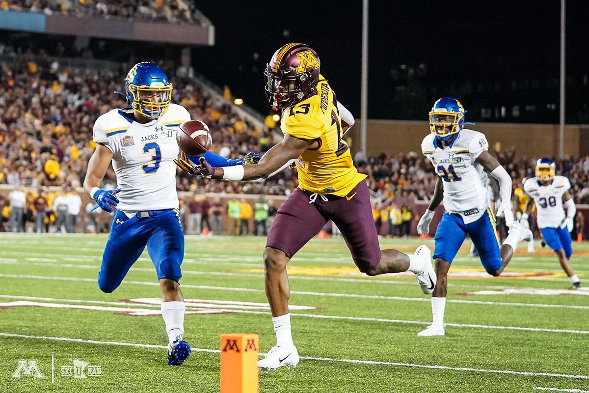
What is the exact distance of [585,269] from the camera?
1197 inches

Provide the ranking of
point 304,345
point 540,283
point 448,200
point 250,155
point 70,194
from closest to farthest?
1. point 250,155
2. point 304,345
3. point 448,200
4. point 540,283
5. point 70,194

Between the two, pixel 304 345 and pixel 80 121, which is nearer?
pixel 304 345

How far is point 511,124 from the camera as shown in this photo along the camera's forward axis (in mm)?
74937

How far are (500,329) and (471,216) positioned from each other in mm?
1063

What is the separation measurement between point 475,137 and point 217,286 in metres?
7.69

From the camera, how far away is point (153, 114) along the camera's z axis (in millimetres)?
11945

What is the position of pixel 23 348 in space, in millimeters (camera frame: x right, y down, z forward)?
(-1746, 977, 12328)

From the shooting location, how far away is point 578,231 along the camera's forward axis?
55844 mm

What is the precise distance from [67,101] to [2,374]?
168 feet

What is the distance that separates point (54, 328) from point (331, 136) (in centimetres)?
418

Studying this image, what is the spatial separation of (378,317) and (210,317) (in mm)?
1554

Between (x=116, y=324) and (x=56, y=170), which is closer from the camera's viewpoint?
(x=116, y=324)

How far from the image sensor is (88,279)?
947 inches

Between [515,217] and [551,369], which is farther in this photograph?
[515,217]

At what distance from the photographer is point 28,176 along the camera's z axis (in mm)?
53844

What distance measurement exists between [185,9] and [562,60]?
1683 centimetres

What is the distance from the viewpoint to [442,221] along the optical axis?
51.5ft

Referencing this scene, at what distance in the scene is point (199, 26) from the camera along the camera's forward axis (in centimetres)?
7194

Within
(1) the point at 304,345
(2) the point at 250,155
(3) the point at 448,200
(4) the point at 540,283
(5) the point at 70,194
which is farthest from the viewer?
(5) the point at 70,194

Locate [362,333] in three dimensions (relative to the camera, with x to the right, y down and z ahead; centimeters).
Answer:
(51, 104, 1442)

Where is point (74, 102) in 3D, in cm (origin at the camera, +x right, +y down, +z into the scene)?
(-703, -300, 6106)

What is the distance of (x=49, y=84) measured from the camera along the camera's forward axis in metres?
62.5
